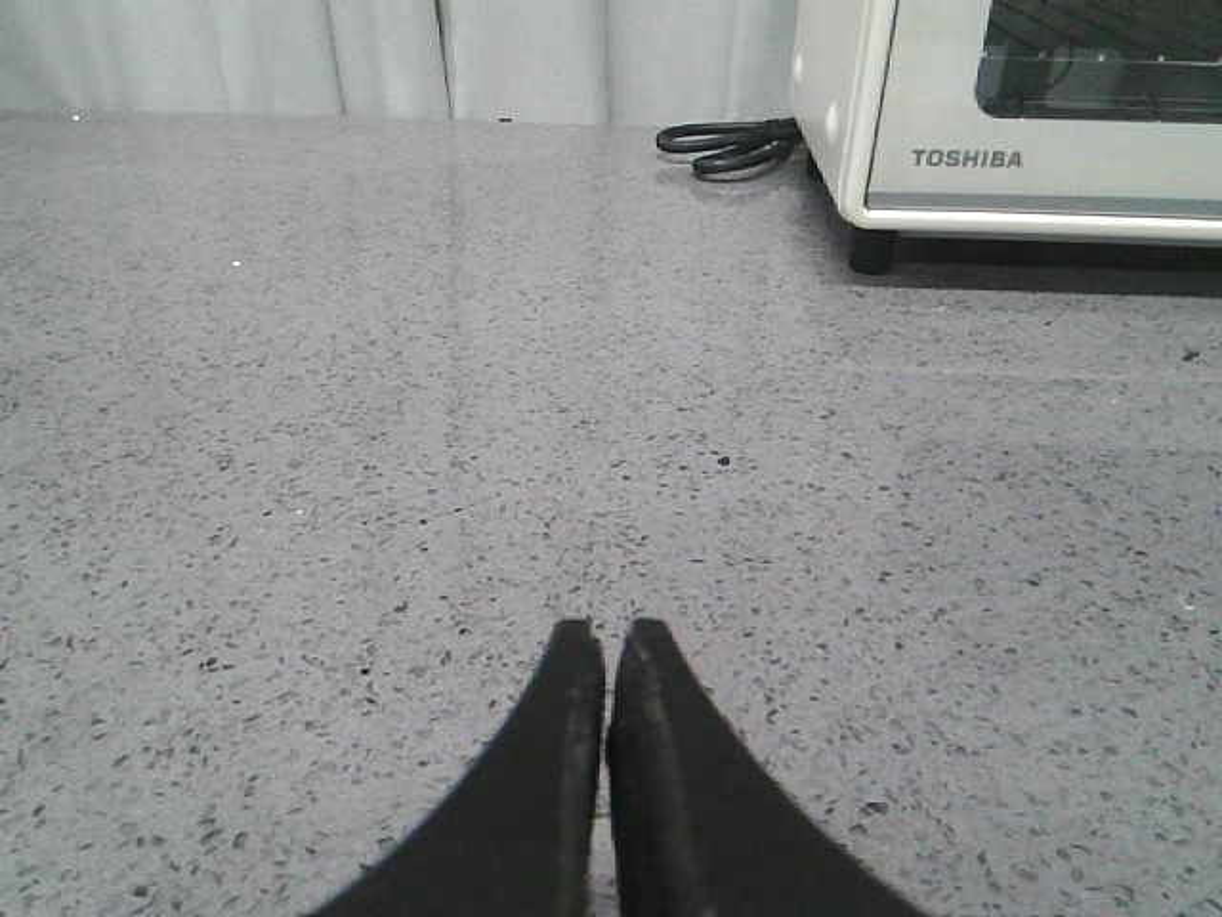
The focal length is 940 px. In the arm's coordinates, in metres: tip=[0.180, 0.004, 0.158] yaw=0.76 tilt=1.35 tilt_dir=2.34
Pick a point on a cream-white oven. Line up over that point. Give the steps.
Cream-white oven: pixel (999, 119)
Spot straight below the gripper: below the image
Error right in the image ≈ 0.143 m
Error up in the image ≈ 0.272 m
Image right, in the arm's axes = (cos(yaw), sin(yaw)) = (cos(0.76), sin(0.76)) = (0.725, 0.689)
Image up, in the arm's axes = (-sin(yaw), cos(yaw)) = (-0.689, 0.725)
Move = error right × image right + error up × image up = 0.143 × (0.725, 0.689) + 0.272 × (-0.689, 0.725) = (-0.084, 0.296) m
Target = tip + move = (0.180, 0.004) + (-0.084, 0.296) = (0.096, 0.300) m
Length of the move = √((-0.084)² + 0.296²) = 0.308 m
Lined up already (within 0.02 m)? 0.308 ≥ 0.02, so no
